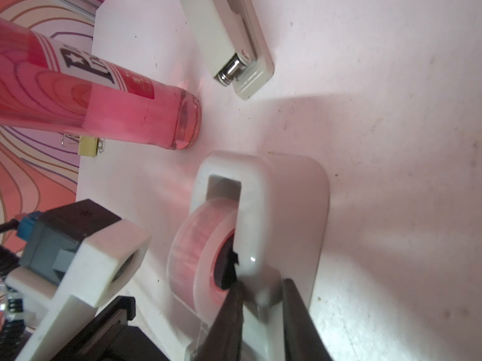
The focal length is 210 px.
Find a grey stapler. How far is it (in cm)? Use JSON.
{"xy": [231, 42], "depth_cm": 12.9}
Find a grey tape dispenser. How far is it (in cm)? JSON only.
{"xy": [286, 203], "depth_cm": 9.6}
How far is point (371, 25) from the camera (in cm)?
11.0
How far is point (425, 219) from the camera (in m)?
0.092
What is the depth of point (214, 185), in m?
0.116
